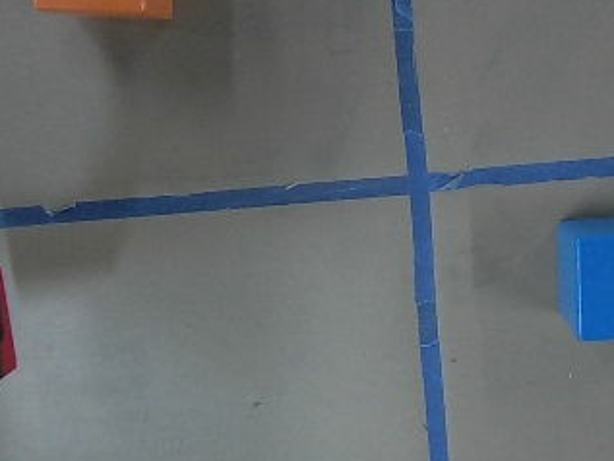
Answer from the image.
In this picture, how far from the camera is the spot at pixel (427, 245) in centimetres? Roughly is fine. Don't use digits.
forty-six centimetres
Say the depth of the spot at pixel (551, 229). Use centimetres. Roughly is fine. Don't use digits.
forty-five centimetres
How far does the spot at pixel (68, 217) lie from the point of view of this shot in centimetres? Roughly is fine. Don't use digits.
forty-eight centimetres
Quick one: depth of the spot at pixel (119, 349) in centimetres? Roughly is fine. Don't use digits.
forty-nine centimetres
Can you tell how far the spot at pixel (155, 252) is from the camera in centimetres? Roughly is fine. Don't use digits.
forty-seven centimetres
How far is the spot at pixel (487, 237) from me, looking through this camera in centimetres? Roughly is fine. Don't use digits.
forty-five centimetres
